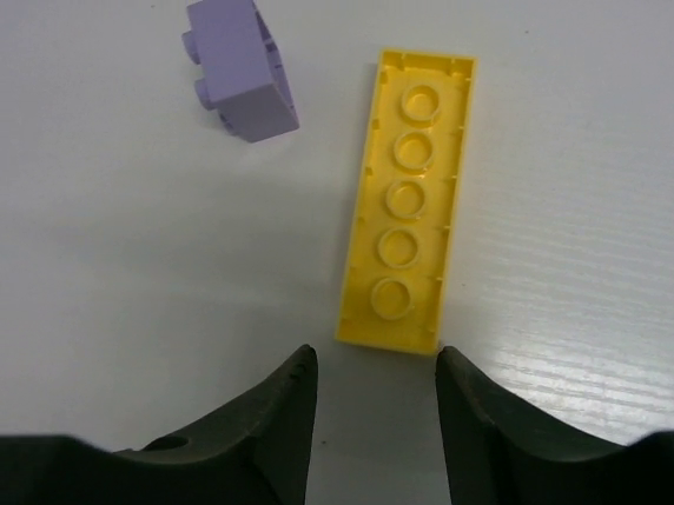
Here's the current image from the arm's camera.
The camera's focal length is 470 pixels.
Given that the long yellow lego at (394, 285) won't move, must the purple lego at (244, 82) go left or right to reach it? right
The purple lego at (244, 82) remains still. In the picture, must the long yellow lego at (394, 285) travel down or up to get to it? up
Is 10 centimetres of forward travel too little to carry the fingertips to the point where they line up with the purple lego at (244, 82)? no
